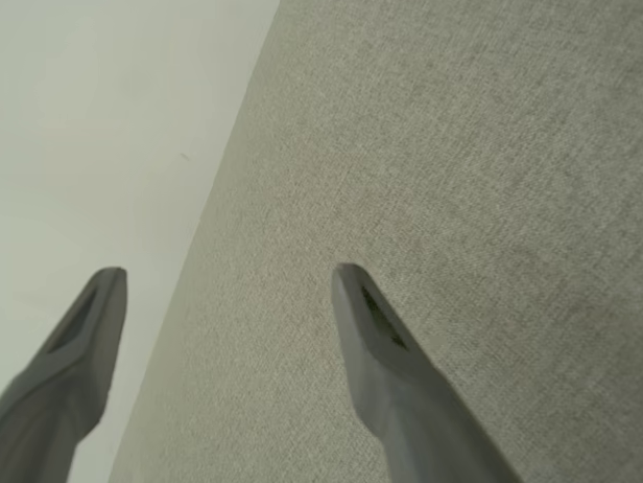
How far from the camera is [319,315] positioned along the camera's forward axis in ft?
0.77

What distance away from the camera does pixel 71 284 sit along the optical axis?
0.69 m

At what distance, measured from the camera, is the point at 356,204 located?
229mm

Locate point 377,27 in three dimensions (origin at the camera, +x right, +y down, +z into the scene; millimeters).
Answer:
(25, -99, 247)

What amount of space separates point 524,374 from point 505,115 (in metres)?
0.08

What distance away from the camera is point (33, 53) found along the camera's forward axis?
1.789 ft

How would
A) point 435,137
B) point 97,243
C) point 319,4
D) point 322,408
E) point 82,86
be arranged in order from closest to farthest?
point 435,137 → point 322,408 → point 319,4 → point 82,86 → point 97,243

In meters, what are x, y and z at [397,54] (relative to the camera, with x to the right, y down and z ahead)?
(0.031, -0.079, 0.228)

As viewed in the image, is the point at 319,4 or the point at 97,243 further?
the point at 97,243

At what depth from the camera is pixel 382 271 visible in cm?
20.6

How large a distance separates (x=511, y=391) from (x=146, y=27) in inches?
22.38

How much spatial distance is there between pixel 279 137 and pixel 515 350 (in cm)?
20.5

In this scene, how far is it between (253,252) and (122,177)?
40.6 cm

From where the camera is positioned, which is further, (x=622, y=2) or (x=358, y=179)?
(x=358, y=179)

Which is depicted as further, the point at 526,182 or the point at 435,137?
the point at 435,137

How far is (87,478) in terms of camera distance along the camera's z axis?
2.754ft

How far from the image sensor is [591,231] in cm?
14.5

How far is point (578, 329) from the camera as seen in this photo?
143mm

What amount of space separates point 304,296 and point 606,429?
0.14 m

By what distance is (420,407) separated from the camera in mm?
77

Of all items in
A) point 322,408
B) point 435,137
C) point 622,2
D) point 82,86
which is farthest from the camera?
point 82,86

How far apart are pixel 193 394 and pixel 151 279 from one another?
0.41 meters

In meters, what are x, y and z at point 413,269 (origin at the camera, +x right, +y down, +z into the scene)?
(0.033, 0.010, 0.192)
